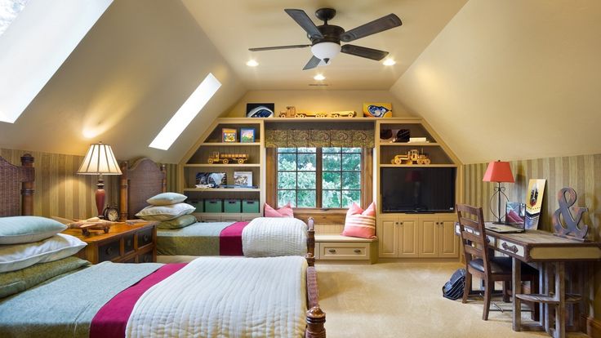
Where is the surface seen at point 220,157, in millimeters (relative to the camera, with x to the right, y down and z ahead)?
(-1274, -187, 5176)

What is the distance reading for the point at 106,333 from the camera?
1.43m

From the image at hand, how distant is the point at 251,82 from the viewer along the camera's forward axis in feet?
15.6

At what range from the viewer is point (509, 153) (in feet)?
12.0

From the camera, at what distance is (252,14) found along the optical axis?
2.67m

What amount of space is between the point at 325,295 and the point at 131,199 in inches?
95.5

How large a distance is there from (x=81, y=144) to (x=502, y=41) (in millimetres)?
3586

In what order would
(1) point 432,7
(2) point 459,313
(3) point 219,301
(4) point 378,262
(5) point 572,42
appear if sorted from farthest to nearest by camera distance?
(4) point 378,262
(2) point 459,313
(1) point 432,7
(5) point 572,42
(3) point 219,301

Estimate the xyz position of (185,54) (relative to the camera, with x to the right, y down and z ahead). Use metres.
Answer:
(-1.08, -1.08, 3.09)

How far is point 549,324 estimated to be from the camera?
2768mm

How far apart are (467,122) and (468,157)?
36.7 inches

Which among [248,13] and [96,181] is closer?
[248,13]

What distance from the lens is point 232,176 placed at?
5.27 m

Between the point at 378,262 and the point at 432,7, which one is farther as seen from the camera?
the point at 378,262

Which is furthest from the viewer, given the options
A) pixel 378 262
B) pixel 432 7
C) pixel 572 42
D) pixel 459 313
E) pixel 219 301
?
pixel 378 262

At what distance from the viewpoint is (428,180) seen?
4.96 metres

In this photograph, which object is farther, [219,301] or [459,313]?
[459,313]

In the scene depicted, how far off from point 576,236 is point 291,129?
3674 mm

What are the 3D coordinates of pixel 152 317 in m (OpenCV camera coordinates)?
(-0.66, 0.67, 1.46)

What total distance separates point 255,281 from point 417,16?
7.90 ft

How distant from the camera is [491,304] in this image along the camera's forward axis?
131 inches

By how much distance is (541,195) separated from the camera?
321cm

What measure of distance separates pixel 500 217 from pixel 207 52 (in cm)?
371
